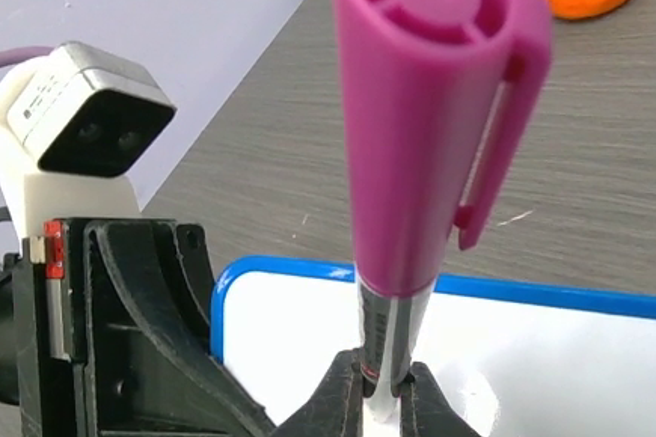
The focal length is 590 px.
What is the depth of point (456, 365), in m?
0.180
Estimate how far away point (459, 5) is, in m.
0.049
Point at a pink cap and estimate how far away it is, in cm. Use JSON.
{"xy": [444, 32], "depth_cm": 4.9}
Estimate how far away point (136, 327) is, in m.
0.214
